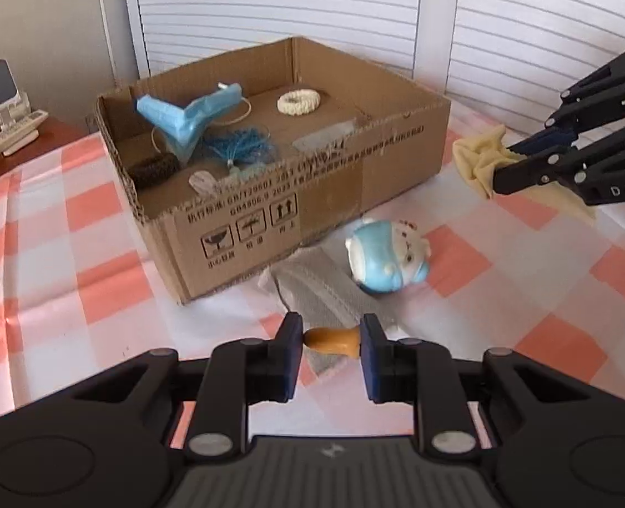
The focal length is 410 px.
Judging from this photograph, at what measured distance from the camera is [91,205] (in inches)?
13.87

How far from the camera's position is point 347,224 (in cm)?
32.3

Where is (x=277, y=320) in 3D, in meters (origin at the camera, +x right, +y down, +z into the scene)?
(-0.023, 0.043, 0.265)

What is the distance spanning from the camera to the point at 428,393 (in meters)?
0.078

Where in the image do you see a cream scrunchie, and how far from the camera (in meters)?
[299, 103], 0.415 meters

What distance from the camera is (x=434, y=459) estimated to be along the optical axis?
0.195 ft

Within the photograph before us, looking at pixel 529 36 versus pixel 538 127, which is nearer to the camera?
pixel 529 36

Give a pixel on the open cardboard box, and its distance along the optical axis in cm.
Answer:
[314,184], 27.2 cm

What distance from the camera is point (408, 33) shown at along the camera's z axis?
535 mm

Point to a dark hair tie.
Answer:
(153, 169)

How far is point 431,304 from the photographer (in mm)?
267

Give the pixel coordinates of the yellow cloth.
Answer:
(478,157)

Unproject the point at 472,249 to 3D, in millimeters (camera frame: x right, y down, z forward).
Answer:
(122, -3, 300)

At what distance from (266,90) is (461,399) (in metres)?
0.471

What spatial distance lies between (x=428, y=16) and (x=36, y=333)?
1.832ft

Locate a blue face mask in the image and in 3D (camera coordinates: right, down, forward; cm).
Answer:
(182, 118), at (-11.3, -11.4, 32.9)

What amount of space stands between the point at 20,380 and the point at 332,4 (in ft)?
2.097

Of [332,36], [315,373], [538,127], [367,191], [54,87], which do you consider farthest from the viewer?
[54,87]

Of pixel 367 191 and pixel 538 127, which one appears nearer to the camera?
pixel 367 191

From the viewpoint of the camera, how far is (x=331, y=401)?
0.734 feet

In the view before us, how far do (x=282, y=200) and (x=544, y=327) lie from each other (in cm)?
19.4

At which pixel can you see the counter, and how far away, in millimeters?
(59, 252), 309 millimeters

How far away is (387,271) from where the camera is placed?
249 mm
